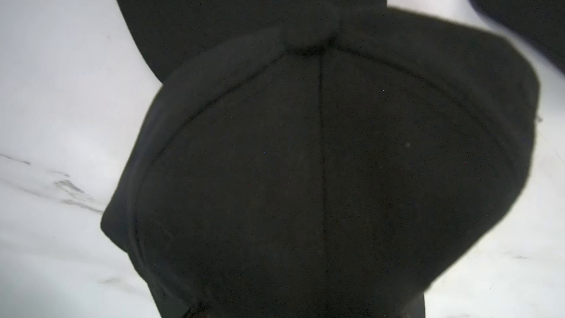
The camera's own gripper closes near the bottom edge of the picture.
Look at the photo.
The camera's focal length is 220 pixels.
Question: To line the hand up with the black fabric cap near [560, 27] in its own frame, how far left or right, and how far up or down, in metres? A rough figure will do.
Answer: It's 0.16 metres right and 0.11 metres up.

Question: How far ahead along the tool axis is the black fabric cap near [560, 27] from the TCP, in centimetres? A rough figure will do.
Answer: The black fabric cap near [560, 27]: 10 centimetres.

